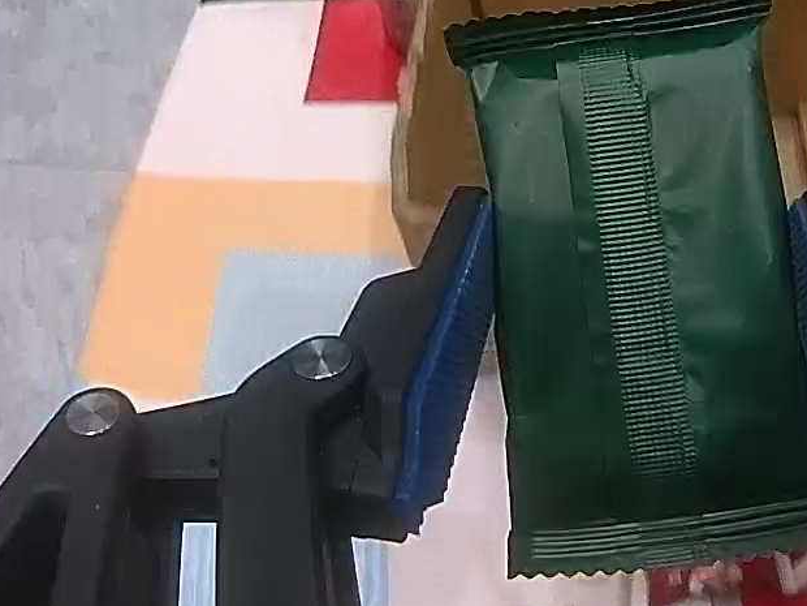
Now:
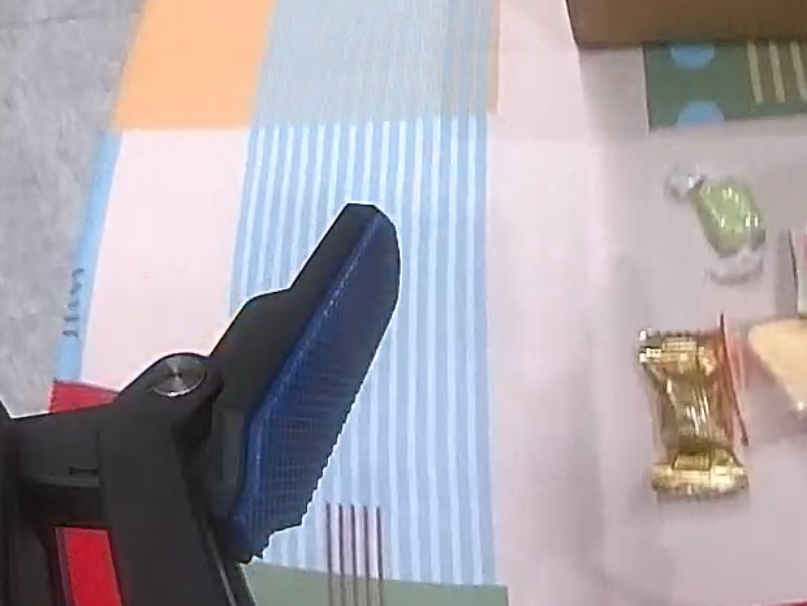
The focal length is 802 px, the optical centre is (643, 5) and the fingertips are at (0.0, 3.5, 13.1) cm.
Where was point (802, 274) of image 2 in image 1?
[636, 589]
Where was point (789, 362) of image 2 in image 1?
out of view
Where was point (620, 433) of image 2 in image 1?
out of view
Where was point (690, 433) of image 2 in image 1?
out of view
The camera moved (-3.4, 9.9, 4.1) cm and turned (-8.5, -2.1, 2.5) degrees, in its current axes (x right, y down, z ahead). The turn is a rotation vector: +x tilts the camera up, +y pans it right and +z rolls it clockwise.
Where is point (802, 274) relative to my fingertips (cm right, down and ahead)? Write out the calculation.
Same point in image 1: (636, 589)
Lens distortion: too large to triangulate
Depth by eye ≈ 24.6 cm
Right of the camera ≈ 5.2 cm
Down from the camera ≈ 8.7 cm
From the fingertips = (right, down, depth) - fingertips = (5.2, 8.7, 24.6) - (0.0, 3.5, 13.1) = (5.2, 5.2, 11.5) cm
Between the fingers? no
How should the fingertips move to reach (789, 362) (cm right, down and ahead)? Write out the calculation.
Same point in image 1: out of view, so can't triangulate
Depth by eye ≈ 22.8 cm
Right of the camera ≈ 4.5 cm
Down from the camera ≈ 11.0 cm
From the fingertips = (right, down, depth) - fingertips = (4.5, 11.0, 22.8) - (0.0, 3.5, 13.1) = (4.5, 7.5, 9.7) cm
Between the fingers? no
